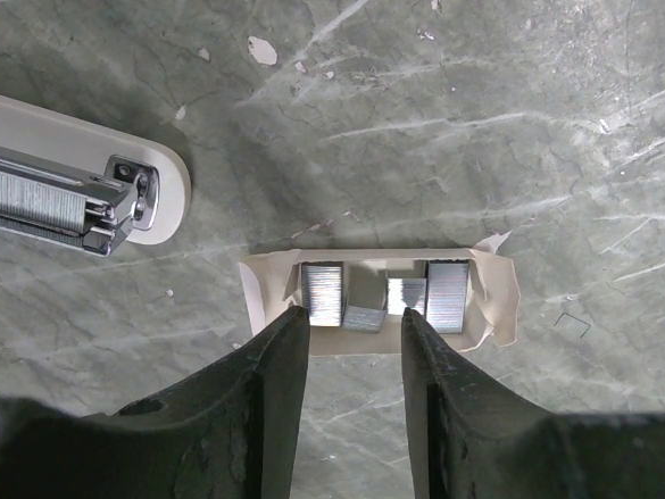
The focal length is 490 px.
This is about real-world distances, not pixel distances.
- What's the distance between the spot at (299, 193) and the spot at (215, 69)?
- 4.0 centimeters
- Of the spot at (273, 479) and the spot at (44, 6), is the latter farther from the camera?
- Yes
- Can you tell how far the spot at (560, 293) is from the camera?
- 16.0 centimeters
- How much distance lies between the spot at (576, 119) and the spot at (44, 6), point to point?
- 14.4 centimeters
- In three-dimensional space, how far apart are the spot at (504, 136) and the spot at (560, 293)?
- 5.9 centimeters
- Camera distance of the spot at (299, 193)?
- 14.8 centimeters
